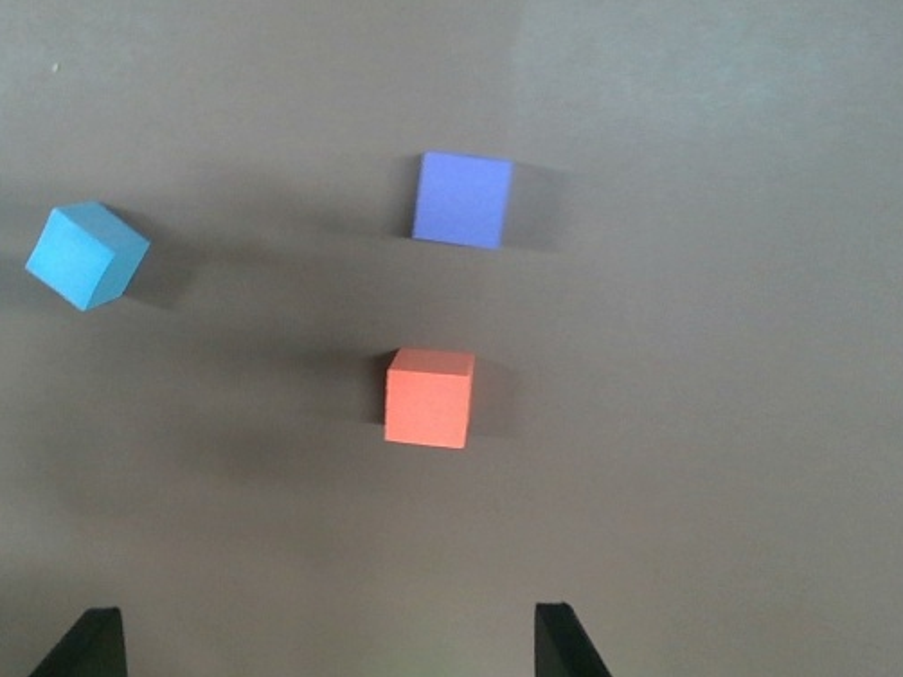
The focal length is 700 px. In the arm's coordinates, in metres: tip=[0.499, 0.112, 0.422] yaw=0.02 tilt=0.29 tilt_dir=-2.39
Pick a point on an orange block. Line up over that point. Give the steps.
Orange block: pixel (427, 397)
Going straight down, the gripper lands at: (472, 277)
Offset right in the image ~ -0.028 m
Offset up in the image ~ -0.082 m
Image right, in the arm's axes = (cos(yaw), sin(yaw)) = (cos(0.02), sin(0.02)) = (1.000, 0.020)
Image up, in the arm's axes = (-sin(yaw), cos(yaw)) = (-0.020, 1.000)
Move = offset right * image right + offset up * image up = -0.028 * (1.000, 0.020) + (-0.082) * (-0.020, 1.000) = (-0.026, -0.083) m
Target = tip + move = (0.499, 0.112) + (-0.026, -0.083) = (0.473, 0.029) m
Length of the move = sqrt((-0.026)**2 + (-0.083)**2) = 0.087 m
Lined up before moving (within 0.02 m)? 0.087 >= 0.02, so no
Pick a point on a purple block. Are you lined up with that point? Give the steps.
Purple block: pixel (463, 198)
Going straight down, the gripper lands at: (472, 277)
Offset right in the image ~ -0.004 m
Offset up in the image ~ 0.067 m
Image right, in the arm's axes = (cos(yaw), sin(yaw)) = (cos(0.02), sin(0.02)) = (1.000, 0.020)
Image up, in the arm's axes = (-sin(yaw), cos(yaw)) = (-0.020, 1.000)
Move = offset right * image right + offset up * image up = -0.004 * (1.000, 0.020) + 0.067 * (-0.020, 1.000) = (-0.005, 0.067) m
Target = tip + move = (0.499, 0.112) + (-0.005, 0.067) = (0.494, 0.179) m
Length of the move = sqrt((-0.005)**2 + 0.067**2) = 0.067 m
Lined up (within 0.02 m)? 0.067 >= 0.02, so no
